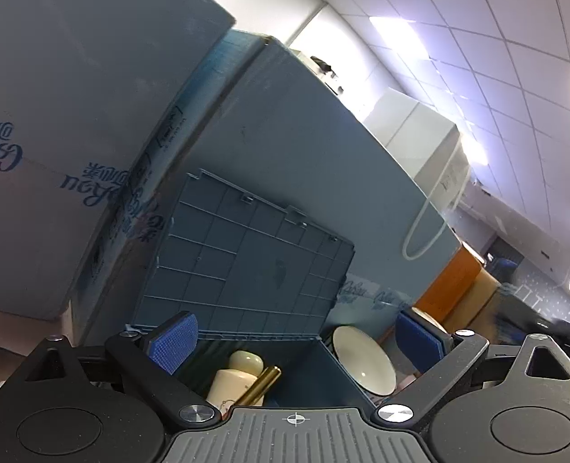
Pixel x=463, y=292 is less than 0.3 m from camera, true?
no
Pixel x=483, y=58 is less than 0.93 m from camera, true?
no
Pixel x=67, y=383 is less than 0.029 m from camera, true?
no
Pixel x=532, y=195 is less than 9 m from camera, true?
yes
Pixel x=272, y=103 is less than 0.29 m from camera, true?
yes
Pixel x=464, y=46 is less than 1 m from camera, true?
no
